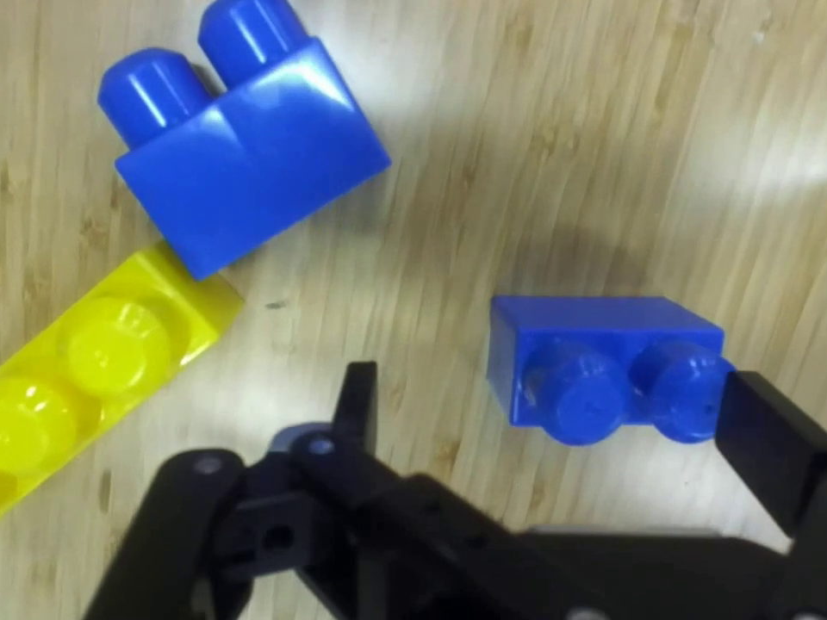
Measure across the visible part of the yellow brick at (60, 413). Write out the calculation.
Actual size ≈ 3.0 cm
Endpoints: (12, 356), (88, 445)
Size in the image = √((88 − 12)² + (445 − 356)²) = 117 px
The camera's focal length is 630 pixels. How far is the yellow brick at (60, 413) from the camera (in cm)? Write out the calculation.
Distance = focal length × actual size / size in the image = 630 × 3.0 / 117 = 16.2 cm
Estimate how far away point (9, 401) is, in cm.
15.2
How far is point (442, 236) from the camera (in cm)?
20.8
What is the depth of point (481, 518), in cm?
8.9
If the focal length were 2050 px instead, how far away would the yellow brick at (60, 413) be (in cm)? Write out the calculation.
Distance = focal length × actual size / size in the image = 2050 × 3.0 / 117 = 52.6 cm
